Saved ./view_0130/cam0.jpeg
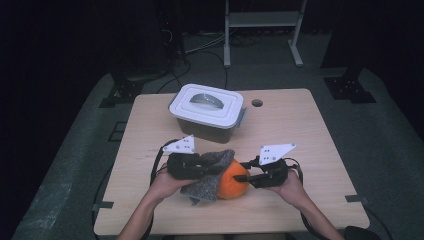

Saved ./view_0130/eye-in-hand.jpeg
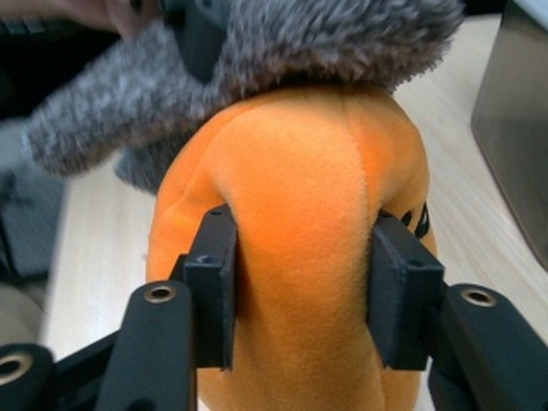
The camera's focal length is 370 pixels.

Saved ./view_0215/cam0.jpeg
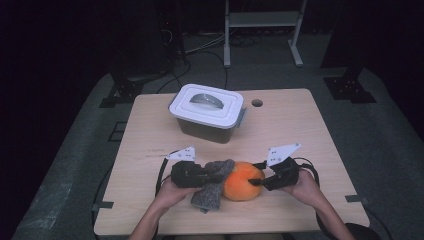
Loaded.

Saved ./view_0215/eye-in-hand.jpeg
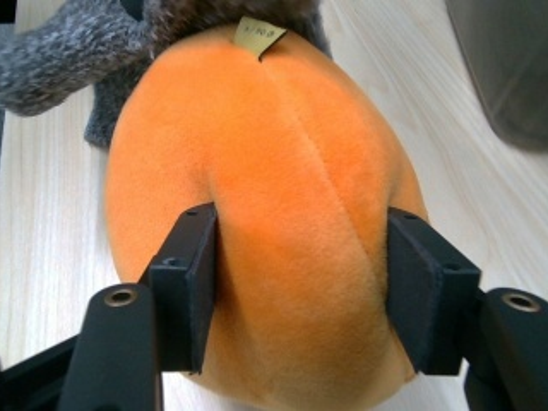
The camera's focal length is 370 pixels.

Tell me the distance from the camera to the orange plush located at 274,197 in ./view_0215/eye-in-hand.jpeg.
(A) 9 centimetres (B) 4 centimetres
(A)
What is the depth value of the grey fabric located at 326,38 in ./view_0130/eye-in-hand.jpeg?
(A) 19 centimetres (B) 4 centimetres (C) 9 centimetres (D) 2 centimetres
(C)
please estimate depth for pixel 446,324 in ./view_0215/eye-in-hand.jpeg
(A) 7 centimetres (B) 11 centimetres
(A)
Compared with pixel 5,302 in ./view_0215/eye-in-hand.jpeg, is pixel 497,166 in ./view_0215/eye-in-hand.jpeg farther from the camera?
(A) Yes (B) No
(A)
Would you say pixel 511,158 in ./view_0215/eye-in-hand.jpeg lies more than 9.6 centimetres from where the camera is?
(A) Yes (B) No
(A)
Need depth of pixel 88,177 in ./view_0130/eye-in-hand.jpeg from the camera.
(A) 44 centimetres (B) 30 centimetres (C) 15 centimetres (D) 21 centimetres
(B)
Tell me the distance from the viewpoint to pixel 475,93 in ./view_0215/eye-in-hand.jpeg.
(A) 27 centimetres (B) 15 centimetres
(A)
